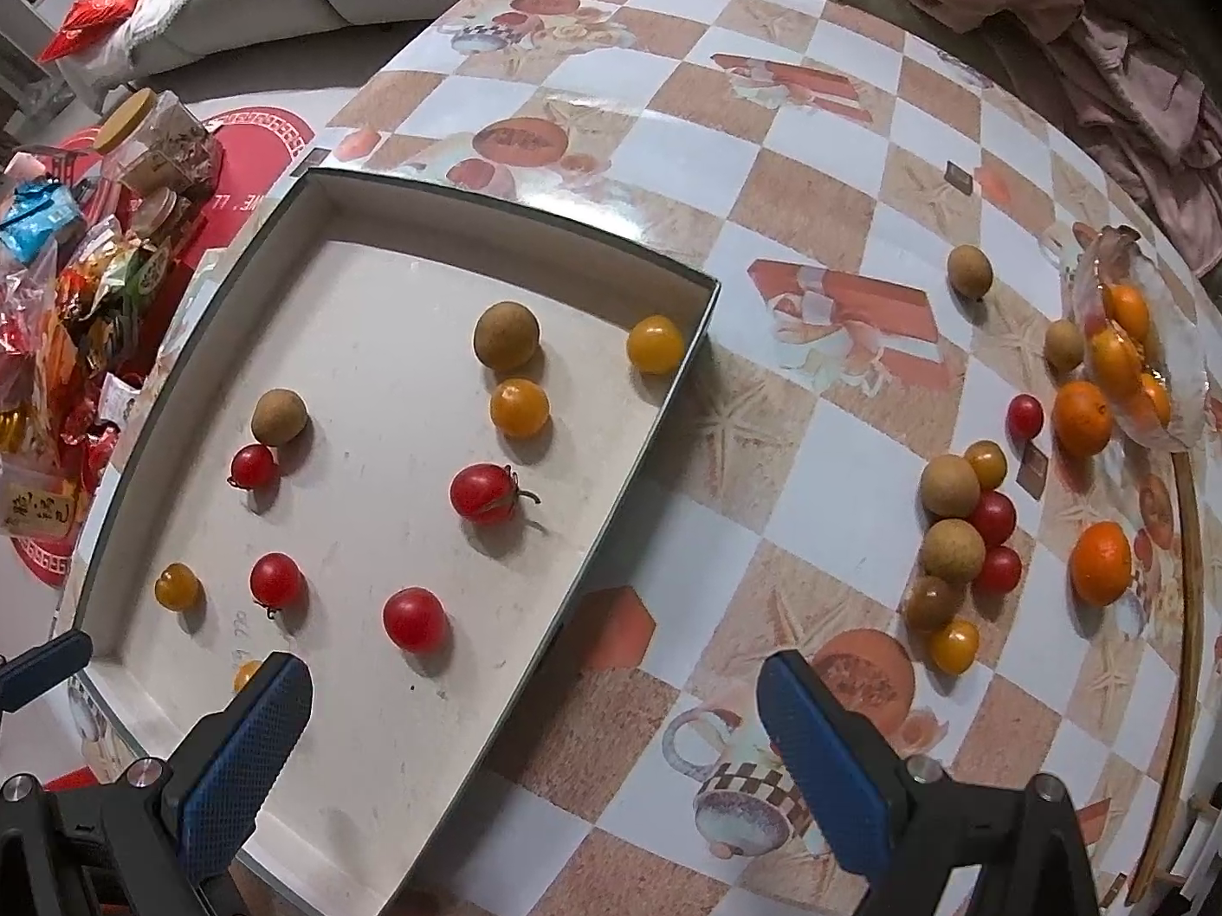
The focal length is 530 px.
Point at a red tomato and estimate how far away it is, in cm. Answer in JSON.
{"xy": [414, 619], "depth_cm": 17.7}
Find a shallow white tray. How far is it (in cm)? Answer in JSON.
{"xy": [339, 280], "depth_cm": 23.1}
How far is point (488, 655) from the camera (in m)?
0.190
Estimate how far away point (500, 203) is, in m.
0.187
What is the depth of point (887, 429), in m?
0.180
